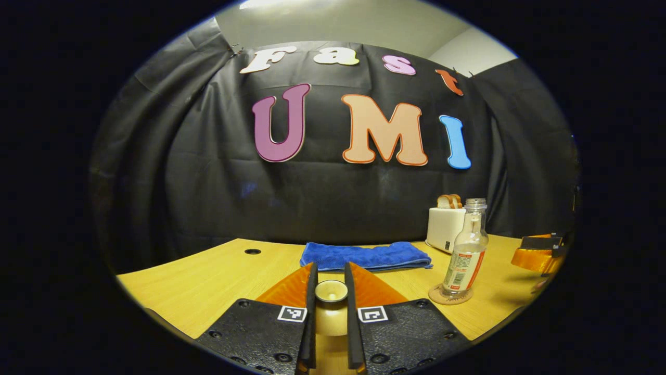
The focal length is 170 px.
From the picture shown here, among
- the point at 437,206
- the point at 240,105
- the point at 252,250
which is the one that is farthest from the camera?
the point at 240,105

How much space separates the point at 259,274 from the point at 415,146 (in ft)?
2.297

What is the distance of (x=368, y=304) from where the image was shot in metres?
0.077

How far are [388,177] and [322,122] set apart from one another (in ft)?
1.098

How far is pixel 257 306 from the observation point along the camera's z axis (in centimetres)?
6.3

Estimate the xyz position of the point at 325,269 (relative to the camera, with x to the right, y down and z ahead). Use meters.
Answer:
(-0.015, 0.192, 0.324)

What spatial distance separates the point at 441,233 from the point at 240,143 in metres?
0.835

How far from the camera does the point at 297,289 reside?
0.097 meters

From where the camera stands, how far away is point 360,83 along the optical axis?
584 millimetres

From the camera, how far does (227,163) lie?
1.862 feet

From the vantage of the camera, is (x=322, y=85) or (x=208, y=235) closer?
(x=208, y=235)

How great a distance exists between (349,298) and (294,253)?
0.458m

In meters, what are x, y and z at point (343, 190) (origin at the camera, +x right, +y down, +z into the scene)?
(0.039, 0.000, 0.581)

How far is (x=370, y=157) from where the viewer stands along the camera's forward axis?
1.873ft

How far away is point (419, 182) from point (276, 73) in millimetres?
860

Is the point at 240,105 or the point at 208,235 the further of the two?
the point at 240,105

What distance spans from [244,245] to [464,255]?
2.076ft

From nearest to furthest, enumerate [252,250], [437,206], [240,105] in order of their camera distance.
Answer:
[252,250], [437,206], [240,105]

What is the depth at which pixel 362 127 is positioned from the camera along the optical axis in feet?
1.861

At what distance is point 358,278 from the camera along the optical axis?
11.6 cm

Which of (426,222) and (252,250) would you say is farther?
(426,222)

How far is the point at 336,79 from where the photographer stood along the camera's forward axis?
1.906 ft

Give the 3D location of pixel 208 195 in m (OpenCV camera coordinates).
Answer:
(-0.491, 0.019, 0.529)
